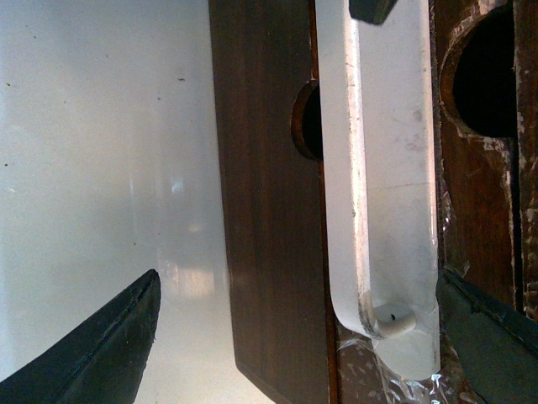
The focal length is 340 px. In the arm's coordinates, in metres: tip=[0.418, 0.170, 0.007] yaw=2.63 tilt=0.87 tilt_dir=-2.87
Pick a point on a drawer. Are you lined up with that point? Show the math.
Drawer: at (261, 211)
Going straight down, the gripper lands at: (125, 244)
Gap right in the image: about 0.057 m
Gap up in the image: about 0.023 m
Image right, in the arm's axes = (cos(yaw), sin(yaw)) = (cos(2.63), sin(2.63)) = (-0.872, 0.490)
Image up, in the arm's axes = (-sin(yaw), cos(yaw)) = (-0.490, -0.872)
Move = gap right * image right + gap up * image up = 0.057 * (-0.872, 0.490) + 0.023 * (-0.490, -0.872) = (-0.061, 0.008) m
New position = tip + move = (0.418, 0.170) + (-0.061, 0.008) = (0.357, 0.178) m
Distance to move = sqrt((-0.061)^2 + 0.008^2) = 0.062 m
Lined up (within 0.02 m)? 0.062 >= 0.02, so no
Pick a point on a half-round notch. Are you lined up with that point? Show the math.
Half-round notch: at (307, 122)
Going straight down, the gripper lands at: (125, 244)
Gap right in the image: about 0.046 m
Gap up in the image: about 0.066 m
Image right, in the arm's axes = (cos(yaw), sin(yaw)) = (cos(2.63), sin(2.63)) = (-0.872, 0.490)
Image up, in the arm's axes = (-sin(yaw), cos(yaw)) = (-0.490, -0.872)
Move = gap right * image right + gap up * image up = 0.046 * (-0.872, 0.490) + 0.066 * (-0.490, -0.872) = (-0.072, -0.035) m
New position = tip + move = (0.418, 0.170) + (-0.072, -0.035) = (0.346, 0.135) m
Distance to move = sqrt((-0.072)^2 + (-0.035)^2) = 0.080 m
Lined up (within 0.02 m)? 0.080 >= 0.02, so no
